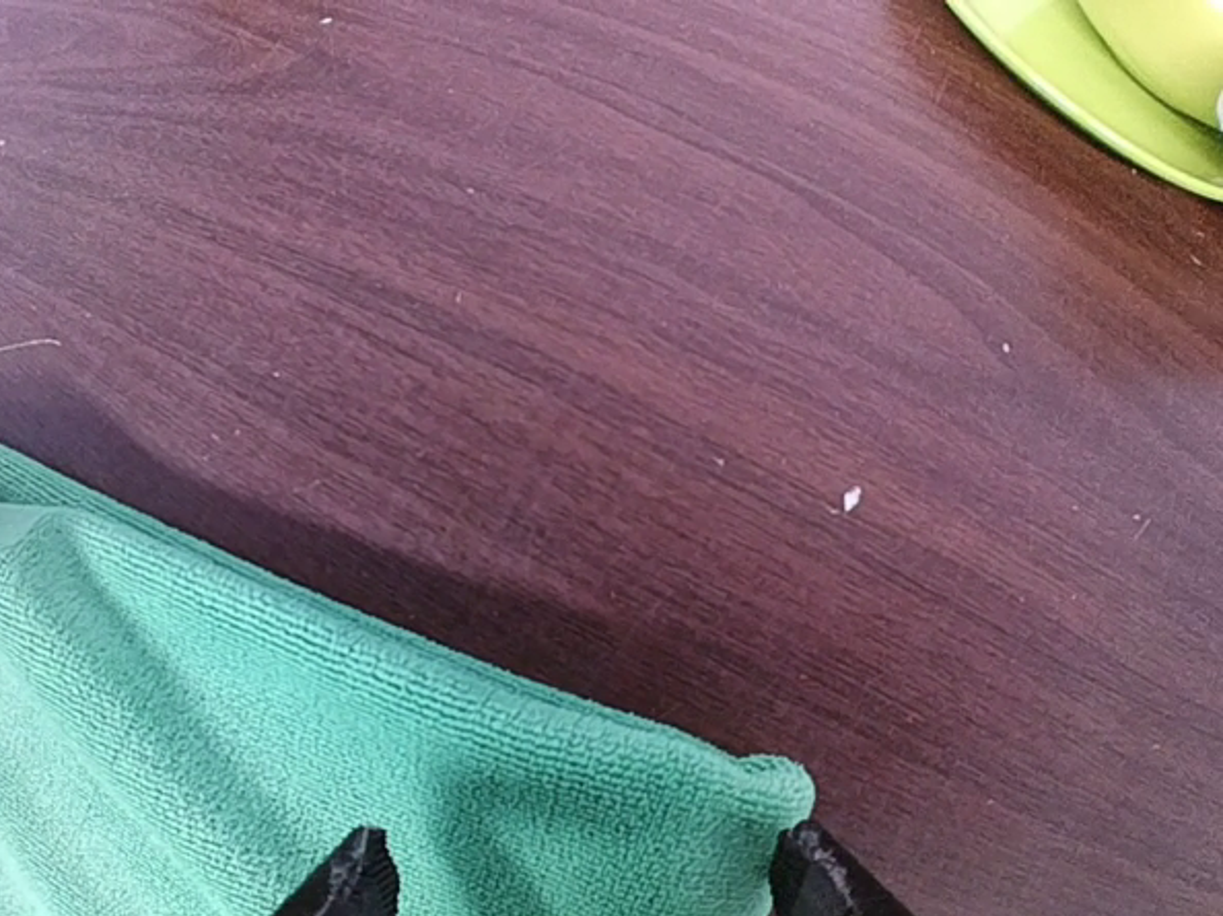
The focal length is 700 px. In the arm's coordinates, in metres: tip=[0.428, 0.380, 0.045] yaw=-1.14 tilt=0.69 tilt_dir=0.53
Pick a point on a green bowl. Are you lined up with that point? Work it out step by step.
Green bowl: pixel (1042, 40)
Where the gripper would land if lowered vertically: (586, 862)
Gap right in the image ≈ 0.141 m
Gap up in the image ≈ 0.194 m
Image right, in the arm's axes = (cos(yaw), sin(yaw)) = (cos(-1.14), sin(-1.14)) = (0.418, -0.909)
Image up, in the arm's axes = (-sin(yaw), cos(yaw)) = (0.909, 0.418)
Move = gap right × image right + gap up × image up = 0.141 × (0.418, -0.909) + 0.194 × (0.909, 0.418) = (0.235, -0.047) m
Target = tip + move = (0.428, 0.380) + (0.235, -0.047) = (0.663, 0.333) m
Distance to move = √(0.235² + (-0.047)²) = 0.240 m
Lined up (within 0.02 m)? 0.240 ≥ 0.02, so no
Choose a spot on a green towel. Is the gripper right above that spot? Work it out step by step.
Green towel: pixel (149, 725)
Where the gripper would land if lowered vertically: (586, 862)
Gap right in the image ≈ -0.079 m
Gap up in the image ≈ 0.017 m
Image right, in the arm's axes = (cos(yaw), sin(yaw)) = (cos(-1.14), sin(-1.14)) = (0.418, -0.909)
Image up, in the arm's axes = (-sin(yaw), cos(yaw)) = (0.909, 0.418)
Move = gap right × image right + gap up × image up = -0.079 × (0.418, -0.909) + 0.017 × (0.909, 0.418) = (-0.018, 0.079) m
Target = tip + move = (0.428, 0.380) + (-0.018, 0.079) = (0.410, 0.459) m
Distance to move = √((-0.018)² + 0.079²) = 0.081 m
Lined up (within 0.02 m)? 0.081 ≥ 0.02, so no
